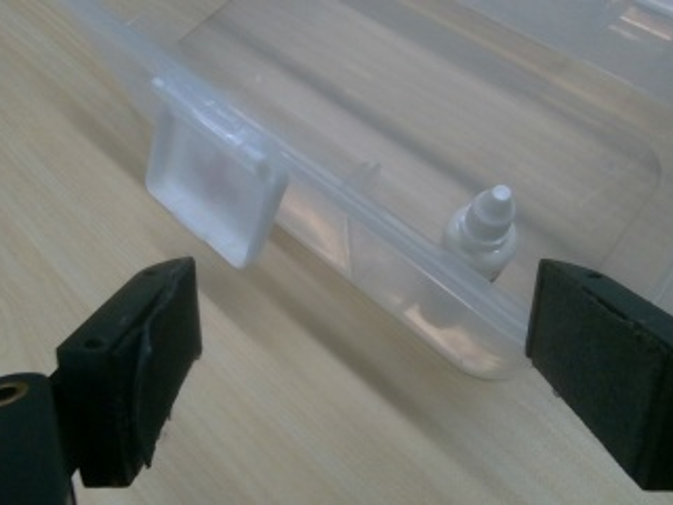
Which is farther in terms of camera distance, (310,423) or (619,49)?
(619,49)

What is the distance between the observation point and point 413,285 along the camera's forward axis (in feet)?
0.794

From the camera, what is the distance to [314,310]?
0.240 m

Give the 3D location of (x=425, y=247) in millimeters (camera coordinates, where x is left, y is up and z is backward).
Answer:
(-28, 2, -145)

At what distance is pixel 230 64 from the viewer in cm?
31.0

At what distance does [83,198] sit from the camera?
10.80 inches

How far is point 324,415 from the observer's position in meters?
0.219

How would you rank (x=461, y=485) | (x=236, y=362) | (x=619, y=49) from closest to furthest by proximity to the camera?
(x=461, y=485) < (x=236, y=362) < (x=619, y=49)

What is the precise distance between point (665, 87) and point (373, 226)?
24.9cm

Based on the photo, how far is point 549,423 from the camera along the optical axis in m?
0.213

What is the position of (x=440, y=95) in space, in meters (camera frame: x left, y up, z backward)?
(-0.066, 0.099, -0.291)

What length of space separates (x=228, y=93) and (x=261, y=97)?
24 millimetres

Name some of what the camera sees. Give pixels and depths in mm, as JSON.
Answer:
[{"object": "small white bottle", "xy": [484, 230], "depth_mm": 175}]

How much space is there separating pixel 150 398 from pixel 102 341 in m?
0.014

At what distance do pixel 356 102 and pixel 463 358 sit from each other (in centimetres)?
16.9

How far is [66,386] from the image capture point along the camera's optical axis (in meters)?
0.064

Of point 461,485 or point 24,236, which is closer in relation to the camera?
point 461,485

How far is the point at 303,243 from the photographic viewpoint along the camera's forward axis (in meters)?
0.255
